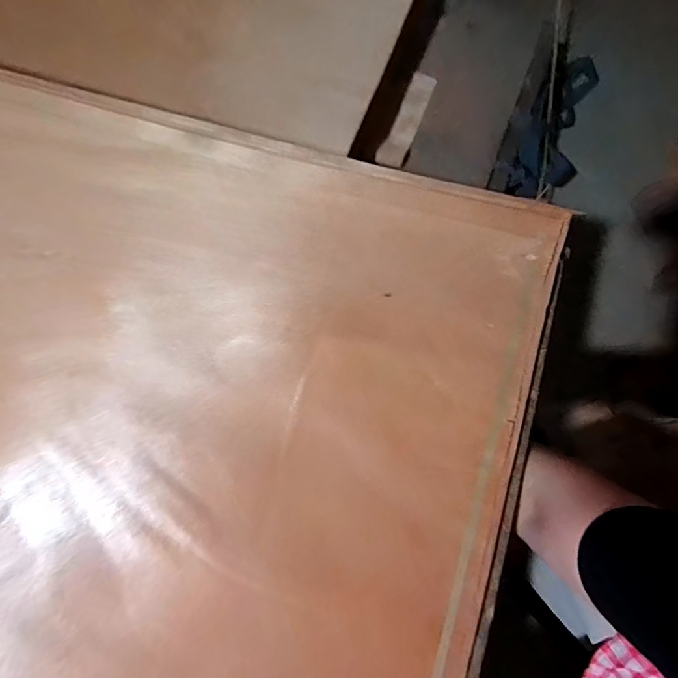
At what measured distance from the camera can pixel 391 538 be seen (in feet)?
1.01

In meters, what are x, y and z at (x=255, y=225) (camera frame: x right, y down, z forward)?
(-0.075, -0.102, 0.359)

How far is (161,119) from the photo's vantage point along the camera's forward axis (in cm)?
38.6

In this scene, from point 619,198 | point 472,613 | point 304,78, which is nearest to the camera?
point 472,613

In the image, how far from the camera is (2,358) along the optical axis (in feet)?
1.07

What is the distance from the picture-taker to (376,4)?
69.0 centimetres

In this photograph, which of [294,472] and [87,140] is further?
[87,140]

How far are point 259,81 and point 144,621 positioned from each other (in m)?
0.79

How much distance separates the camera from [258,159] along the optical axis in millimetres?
368

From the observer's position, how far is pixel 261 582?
30.3 centimetres

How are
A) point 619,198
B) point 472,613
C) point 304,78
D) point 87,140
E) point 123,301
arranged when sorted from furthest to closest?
1. point 619,198
2. point 304,78
3. point 87,140
4. point 123,301
5. point 472,613

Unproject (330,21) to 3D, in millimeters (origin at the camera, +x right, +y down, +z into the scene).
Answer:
(-14, -549, 690)

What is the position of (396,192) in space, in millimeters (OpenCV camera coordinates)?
(51, -131, 356)

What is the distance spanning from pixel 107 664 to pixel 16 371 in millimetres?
233

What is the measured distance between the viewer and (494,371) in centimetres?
33.0

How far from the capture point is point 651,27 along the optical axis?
3.534 ft

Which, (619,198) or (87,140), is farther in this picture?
(619,198)

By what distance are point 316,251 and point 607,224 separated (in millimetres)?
814

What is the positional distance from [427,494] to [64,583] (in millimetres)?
282

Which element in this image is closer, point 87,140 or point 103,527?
point 103,527

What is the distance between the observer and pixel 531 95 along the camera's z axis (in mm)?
802

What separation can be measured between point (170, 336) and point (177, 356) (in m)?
0.02

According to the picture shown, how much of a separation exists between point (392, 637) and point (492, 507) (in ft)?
0.40
